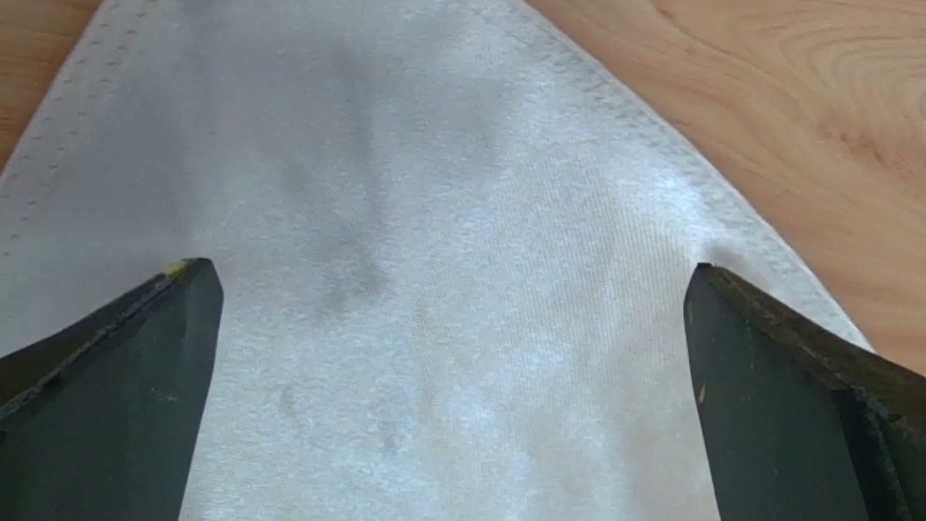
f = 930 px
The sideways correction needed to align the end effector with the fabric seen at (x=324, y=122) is 1 in left.
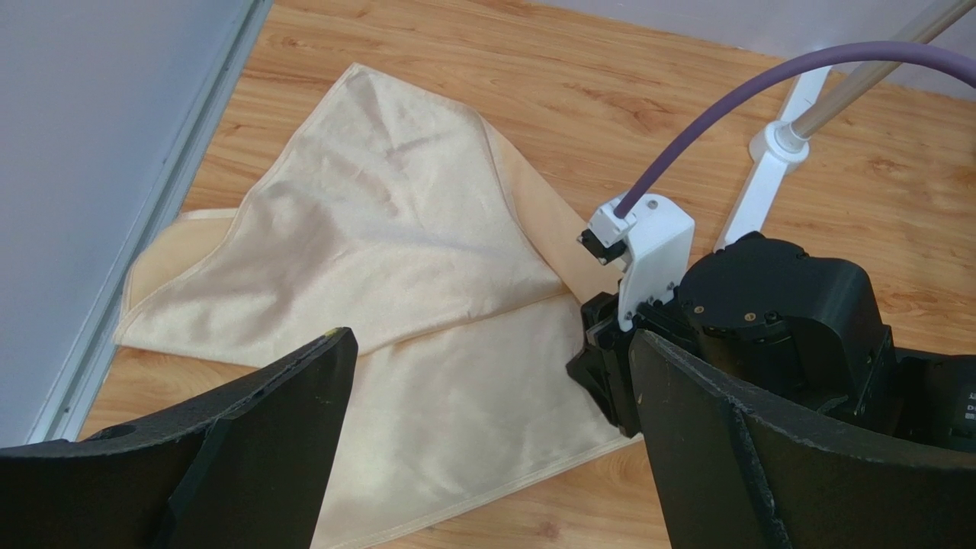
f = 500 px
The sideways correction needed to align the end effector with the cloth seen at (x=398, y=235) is 4 in left.
